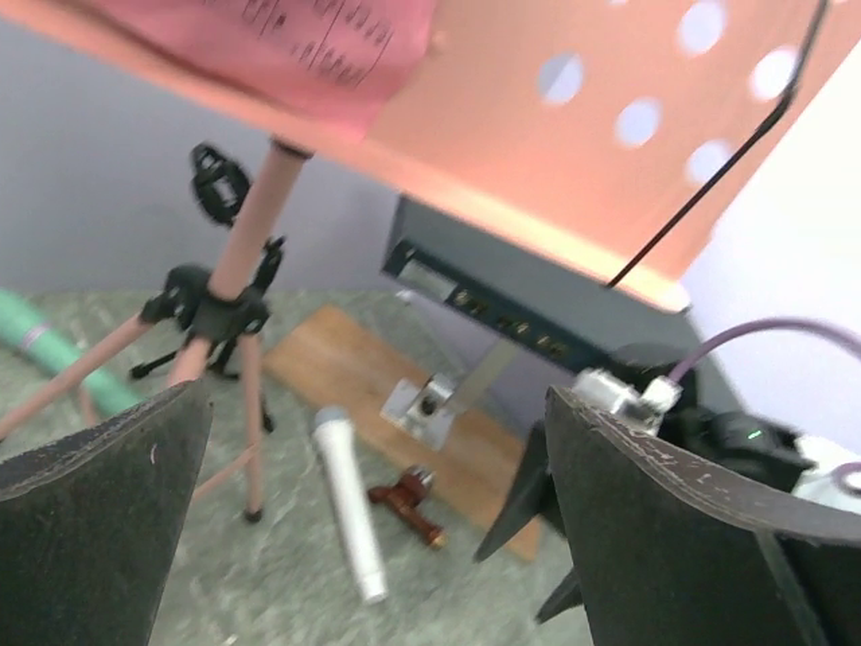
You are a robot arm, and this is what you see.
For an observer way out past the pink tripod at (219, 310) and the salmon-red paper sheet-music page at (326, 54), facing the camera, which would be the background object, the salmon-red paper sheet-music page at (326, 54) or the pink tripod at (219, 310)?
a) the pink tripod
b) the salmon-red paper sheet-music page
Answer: b
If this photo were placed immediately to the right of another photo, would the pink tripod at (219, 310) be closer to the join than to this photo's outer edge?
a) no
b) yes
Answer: b
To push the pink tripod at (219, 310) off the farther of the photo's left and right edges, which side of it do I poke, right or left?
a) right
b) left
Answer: b
